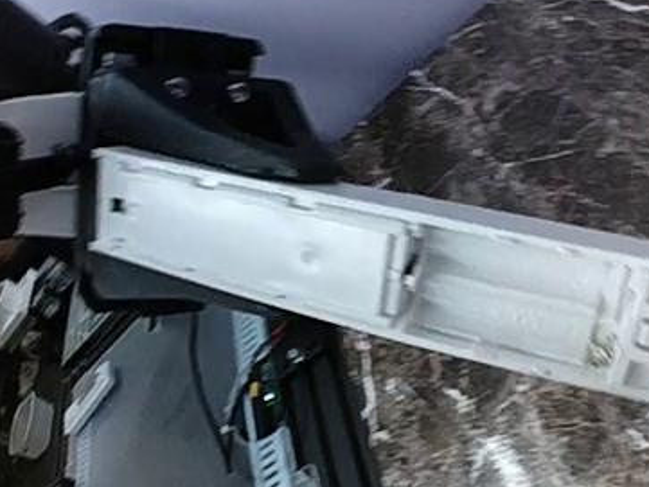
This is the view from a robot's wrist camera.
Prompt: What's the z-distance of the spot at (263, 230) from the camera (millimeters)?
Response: 141 mm

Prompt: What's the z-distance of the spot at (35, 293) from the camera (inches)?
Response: 50.6 in

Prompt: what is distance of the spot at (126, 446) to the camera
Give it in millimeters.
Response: 725 mm

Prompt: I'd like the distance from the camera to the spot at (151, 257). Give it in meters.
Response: 0.156 m

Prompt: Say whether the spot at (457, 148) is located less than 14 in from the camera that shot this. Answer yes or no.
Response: No

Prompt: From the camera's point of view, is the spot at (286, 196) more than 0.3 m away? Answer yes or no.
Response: No

